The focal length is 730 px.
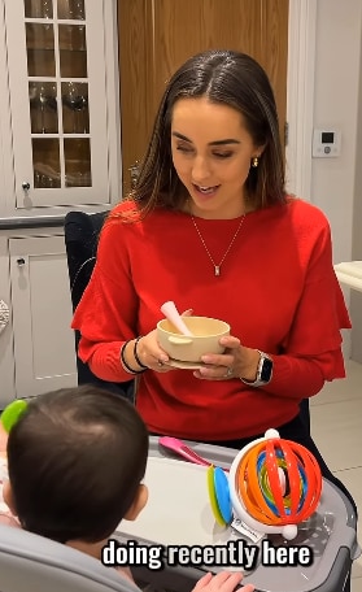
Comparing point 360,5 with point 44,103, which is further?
point 360,5

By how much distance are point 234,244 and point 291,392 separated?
0.91ft

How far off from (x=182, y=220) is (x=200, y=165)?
0.17 metres

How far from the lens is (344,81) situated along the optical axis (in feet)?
11.2

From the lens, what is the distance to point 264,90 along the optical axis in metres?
1.20

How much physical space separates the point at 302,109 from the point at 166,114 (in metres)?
2.30

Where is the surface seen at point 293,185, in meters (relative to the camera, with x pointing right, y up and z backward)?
(0.54, 0.53, -3.46)

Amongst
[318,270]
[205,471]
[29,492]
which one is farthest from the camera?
[318,270]

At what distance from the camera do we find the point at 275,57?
330 centimetres

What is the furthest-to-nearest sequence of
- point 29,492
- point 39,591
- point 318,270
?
point 318,270
point 29,492
point 39,591

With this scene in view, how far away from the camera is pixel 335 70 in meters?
3.40

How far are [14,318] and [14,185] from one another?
1.70 feet

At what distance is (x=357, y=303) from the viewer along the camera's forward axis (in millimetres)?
3615

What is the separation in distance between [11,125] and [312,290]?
1820mm

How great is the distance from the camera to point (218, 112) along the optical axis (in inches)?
45.3

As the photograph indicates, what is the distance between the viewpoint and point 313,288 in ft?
4.25

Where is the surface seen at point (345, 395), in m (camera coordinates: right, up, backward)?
(0.74, -0.45, -3.30)

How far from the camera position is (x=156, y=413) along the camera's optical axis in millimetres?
1314

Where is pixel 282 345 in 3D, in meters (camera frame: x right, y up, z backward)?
(0.19, -0.09, -1.34)

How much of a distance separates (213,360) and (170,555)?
28cm

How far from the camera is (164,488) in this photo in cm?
105

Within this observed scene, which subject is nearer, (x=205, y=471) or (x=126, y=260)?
(x=205, y=471)

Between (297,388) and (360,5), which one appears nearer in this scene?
(297,388)
